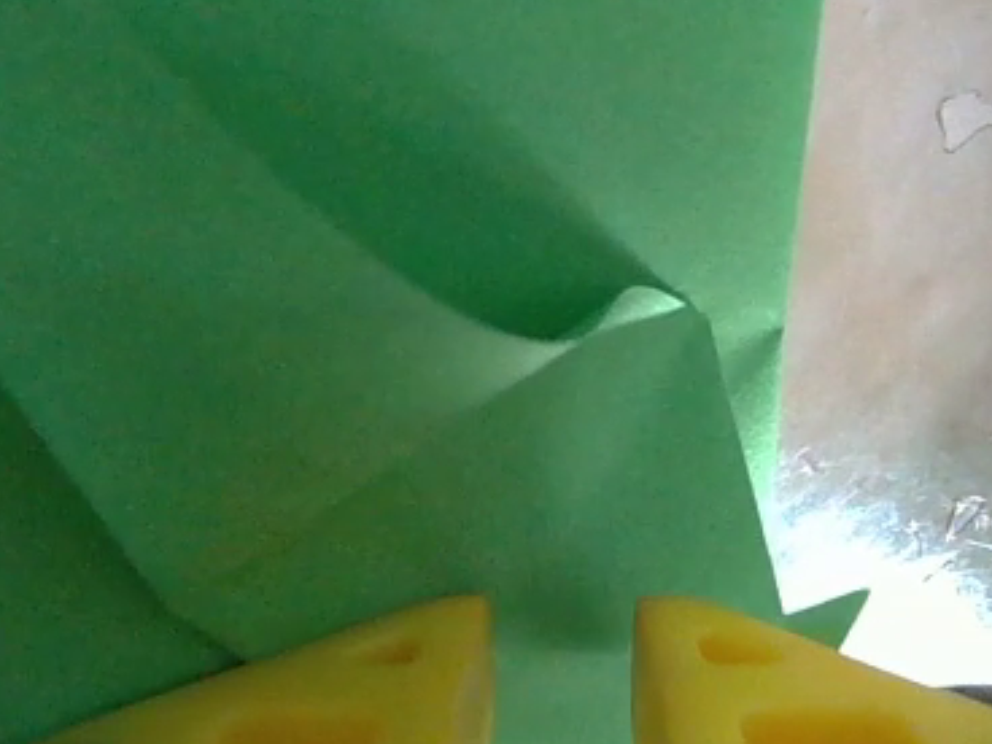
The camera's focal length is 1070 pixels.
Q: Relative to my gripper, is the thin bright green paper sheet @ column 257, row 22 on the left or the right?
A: Horizontally, the thin bright green paper sheet is offset from the gripper to the left.
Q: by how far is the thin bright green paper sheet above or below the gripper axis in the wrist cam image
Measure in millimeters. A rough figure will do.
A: In end-effector coordinates, the vertical delta from the gripper's pointing axis to the thin bright green paper sheet is 58 millimetres up.
